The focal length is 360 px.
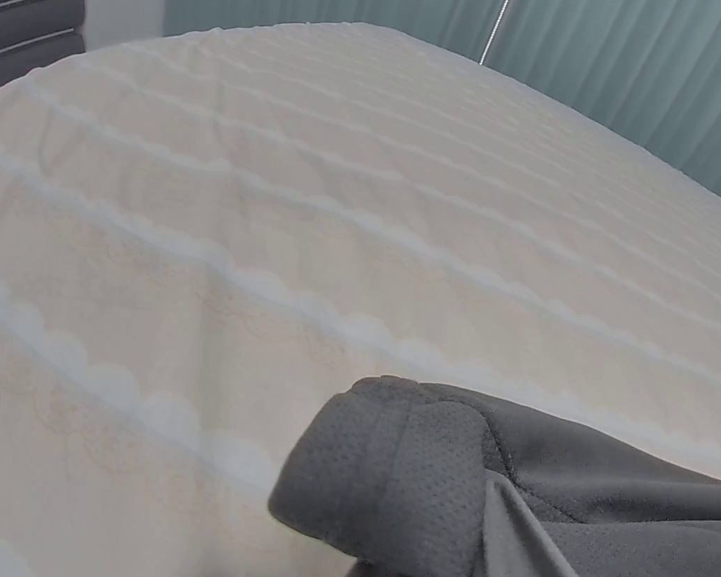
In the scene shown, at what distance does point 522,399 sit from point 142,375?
0.166m

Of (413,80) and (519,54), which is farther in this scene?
(519,54)

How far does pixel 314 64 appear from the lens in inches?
19.04

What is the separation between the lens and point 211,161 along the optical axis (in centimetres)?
24.6

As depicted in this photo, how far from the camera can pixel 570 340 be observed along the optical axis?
0.639 ft

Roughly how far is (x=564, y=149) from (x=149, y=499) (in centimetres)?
64.2

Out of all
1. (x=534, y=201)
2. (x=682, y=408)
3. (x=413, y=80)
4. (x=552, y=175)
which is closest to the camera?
(x=682, y=408)

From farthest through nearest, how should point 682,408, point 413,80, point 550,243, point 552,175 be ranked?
point 413,80, point 552,175, point 550,243, point 682,408

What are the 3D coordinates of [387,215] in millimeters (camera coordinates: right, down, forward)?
(17, -48, 242)

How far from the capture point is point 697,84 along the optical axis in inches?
35.83

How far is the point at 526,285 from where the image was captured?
224mm

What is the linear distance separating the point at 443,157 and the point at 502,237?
0.124 meters

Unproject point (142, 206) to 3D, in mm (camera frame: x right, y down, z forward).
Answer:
(-127, -45, 200)

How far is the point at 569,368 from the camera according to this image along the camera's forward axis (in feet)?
0.588

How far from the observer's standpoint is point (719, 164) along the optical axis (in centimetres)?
103.1

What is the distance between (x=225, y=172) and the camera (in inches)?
9.46

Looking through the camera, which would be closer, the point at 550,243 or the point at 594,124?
the point at 550,243

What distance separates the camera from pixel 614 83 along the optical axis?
1.072 m

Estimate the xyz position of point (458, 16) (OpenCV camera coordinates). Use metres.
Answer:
(0.318, -1.055, 1.175)

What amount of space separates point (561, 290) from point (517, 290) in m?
0.040

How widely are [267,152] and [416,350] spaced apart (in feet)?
0.622

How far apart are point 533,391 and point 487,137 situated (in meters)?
0.371
